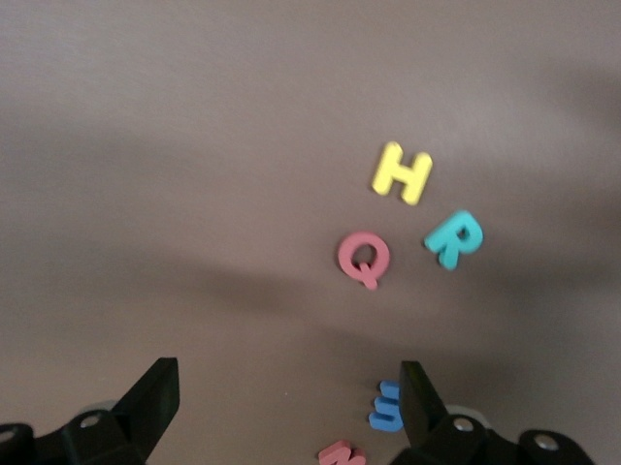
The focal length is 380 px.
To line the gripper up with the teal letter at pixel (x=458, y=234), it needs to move 11 centimeters to the right.
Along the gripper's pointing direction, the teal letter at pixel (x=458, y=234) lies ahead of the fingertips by 9 centimeters.
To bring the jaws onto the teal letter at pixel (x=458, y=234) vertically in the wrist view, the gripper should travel 6 centimeters up.
